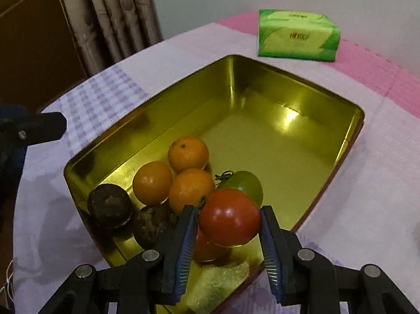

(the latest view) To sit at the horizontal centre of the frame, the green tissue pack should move left.
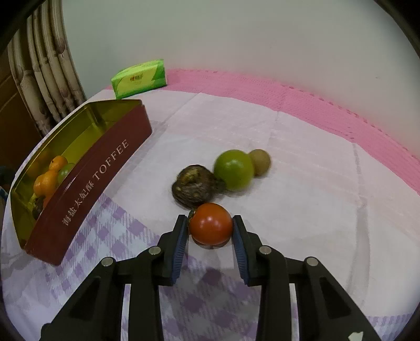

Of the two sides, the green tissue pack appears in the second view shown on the left.
